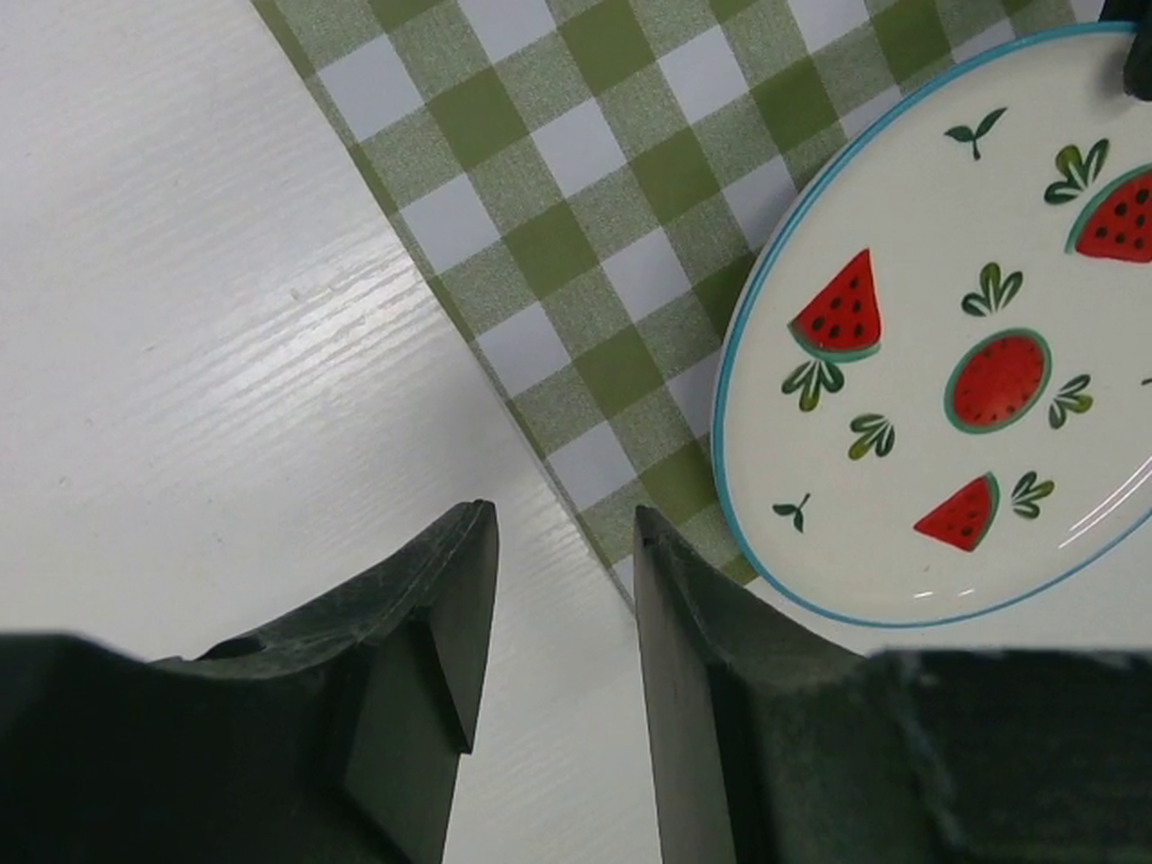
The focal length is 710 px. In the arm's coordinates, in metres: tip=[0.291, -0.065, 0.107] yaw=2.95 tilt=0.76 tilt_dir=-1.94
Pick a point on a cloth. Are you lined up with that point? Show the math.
Cloth: at (585, 166)
Going straight down, the gripper lands at: (528, 443)
Offset right in the picture ~ 0.019 m
Offset up in the picture ~ 0.094 m
Picture right, in the arm's axes = (cos(yaw), sin(yaw)) = (cos(2.95), sin(2.95)) = (-0.982, 0.190)
Picture up, in the arm's axes = (-sin(yaw), cos(yaw)) = (-0.190, -0.982)
Move = offset right * picture right + offset up * picture up = 0.019 * (-0.982, 0.190) + 0.094 * (-0.190, -0.982) = (-0.037, -0.089) m
New position = tip + move = (0.291, -0.065) + (-0.037, -0.089) = (0.254, -0.154) m
Distance to move = sqrt((-0.037)**2 + (-0.089)**2) = 0.096 m
Lined up (within 0.02 m)? 0.096 >= 0.02, so no
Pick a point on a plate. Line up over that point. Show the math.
Plate: at (933, 409)
Going straight down, the gripper lands at: (528, 443)
Offset right in the picture ~ 0.141 m
Offset up in the picture ~ 0.012 m
Picture right, in the arm's axes = (cos(yaw), sin(yaw)) = (cos(2.95), sin(2.95)) = (-0.982, 0.190)
Picture up, in the arm's axes = (-sin(yaw), cos(yaw)) = (-0.190, -0.982)
Move = offset right * picture right + offset up * picture up = 0.141 * (-0.982, 0.190) + 0.012 * (-0.190, -0.982) = (-0.141, 0.015) m
New position = tip + move = (0.291, -0.065) + (-0.141, 0.015) = (0.150, -0.050) m
Distance to move = sqrt((-0.141)**2 + 0.015**2) = 0.142 m
Lined up already (within 0.02 m)? 0.142 >= 0.02, so no
